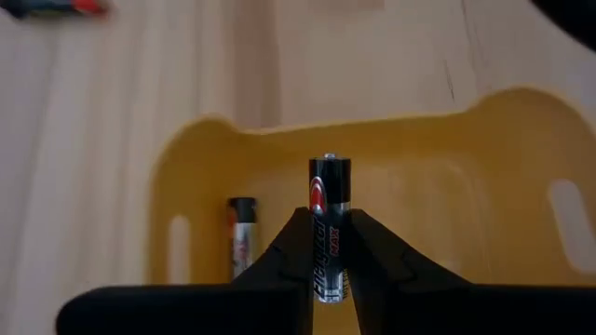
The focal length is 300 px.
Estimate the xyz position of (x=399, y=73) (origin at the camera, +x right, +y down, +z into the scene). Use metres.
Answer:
(0.057, -0.055, 0.171)

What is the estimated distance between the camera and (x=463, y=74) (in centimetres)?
16.8

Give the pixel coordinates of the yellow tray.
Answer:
(466, 140)

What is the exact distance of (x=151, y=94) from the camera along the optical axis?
0.178 meters

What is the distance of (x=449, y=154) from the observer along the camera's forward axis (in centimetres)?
15.3

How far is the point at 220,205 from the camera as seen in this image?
0.143 meters

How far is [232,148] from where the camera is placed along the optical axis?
0.133 metres

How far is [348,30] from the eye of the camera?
0.179 m

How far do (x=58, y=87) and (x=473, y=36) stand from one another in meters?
0.251

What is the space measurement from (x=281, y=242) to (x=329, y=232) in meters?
0.021

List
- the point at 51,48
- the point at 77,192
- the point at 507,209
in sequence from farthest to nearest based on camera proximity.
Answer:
the point at 51,48, the point at 77,192, the point at 507,209

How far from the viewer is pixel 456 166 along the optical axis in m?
0.152

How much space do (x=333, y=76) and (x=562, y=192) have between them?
132 millimetres

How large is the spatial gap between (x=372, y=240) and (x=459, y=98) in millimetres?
125

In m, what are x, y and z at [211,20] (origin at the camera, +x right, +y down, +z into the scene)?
(-0.055, -0.094, 0.187)

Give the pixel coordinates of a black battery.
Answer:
(331, 219)

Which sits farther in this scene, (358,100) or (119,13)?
(119,13)

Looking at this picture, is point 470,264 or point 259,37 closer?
point 470,264

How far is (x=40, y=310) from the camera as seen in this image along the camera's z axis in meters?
0.155
